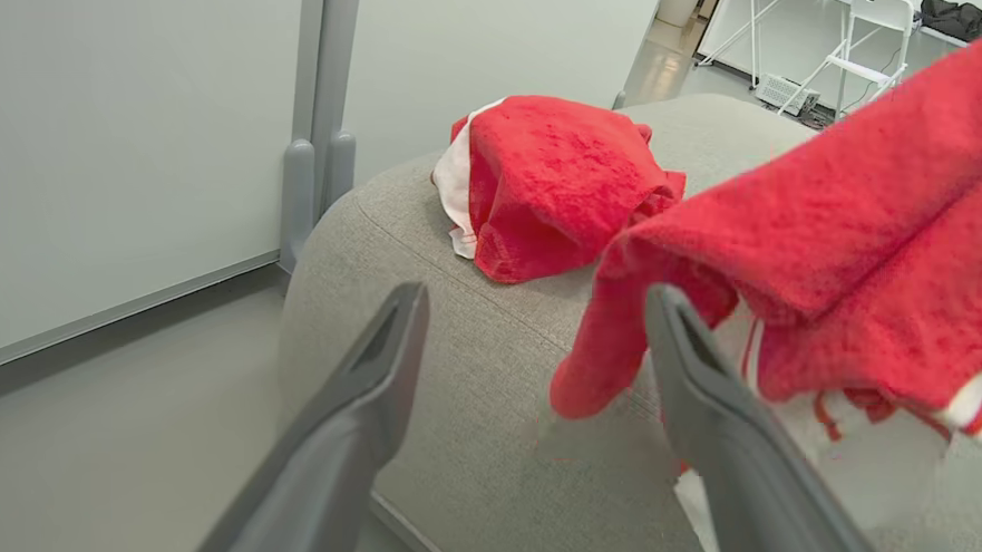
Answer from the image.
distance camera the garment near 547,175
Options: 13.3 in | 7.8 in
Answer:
13.3 in
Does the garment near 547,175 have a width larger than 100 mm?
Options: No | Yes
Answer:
Yes
